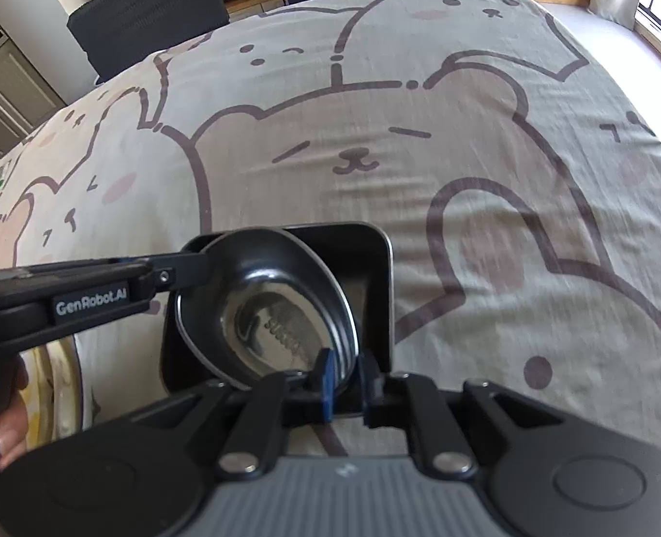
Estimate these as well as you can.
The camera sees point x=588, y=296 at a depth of 20.2 cm.
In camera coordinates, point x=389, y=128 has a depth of 28.8 cm.
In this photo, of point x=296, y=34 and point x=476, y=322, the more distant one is point x=296, y=34.
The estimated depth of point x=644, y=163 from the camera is 22.7 cm.
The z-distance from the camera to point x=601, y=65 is 28.0 cm.
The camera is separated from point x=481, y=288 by 22.2 cm.
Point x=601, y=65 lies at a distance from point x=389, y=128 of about 29.5 cm.
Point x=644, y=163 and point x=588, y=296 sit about 16.5 cm from each other.
